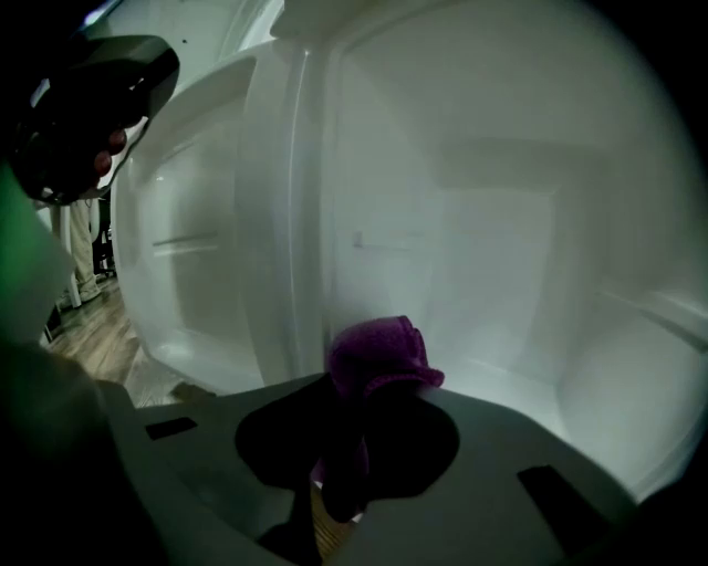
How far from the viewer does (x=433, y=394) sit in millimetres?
61

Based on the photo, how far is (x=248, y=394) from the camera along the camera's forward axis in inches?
2.32

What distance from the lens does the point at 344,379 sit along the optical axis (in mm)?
87

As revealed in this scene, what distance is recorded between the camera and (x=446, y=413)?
0.047 metres
